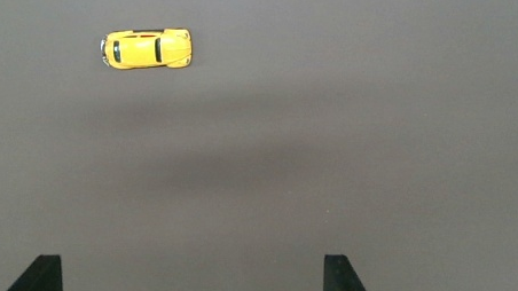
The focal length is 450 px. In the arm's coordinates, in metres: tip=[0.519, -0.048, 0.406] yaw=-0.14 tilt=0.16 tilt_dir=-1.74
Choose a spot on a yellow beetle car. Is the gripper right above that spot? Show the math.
Yellow beetle car: pixel (128, 49)
Going straight down, the gripper lands at: (215, 63)
Gap right in the picture: about -0.101 m
Gap up in the picture: about 0.025 m
Picture right, in the arm's axes = (cos(yaw), sin(yaw)) = (cos(-0.14), sin(-0.14)) = (0.990, -0.140)
Picture up, in the arm's axes = (-sin(yaw), cos(yaw)) = (0.140, 0.990)
Move = gap right * picture right + gap up * picture up = -0.101 * (0.990, -0.140) + 0.025 * (0.140, 0.990) = (-0.096, 0.039) m
New position = tip + move = (0.519, -0.048) + (-0.096, 0.039) = (0.423, -0.009) m
Length of the move = sqrt((-0.096)^2 + 0.039^2) = 0.104 m
Lined up (within 0.02 m)? 0.104 >= 0.02, so no
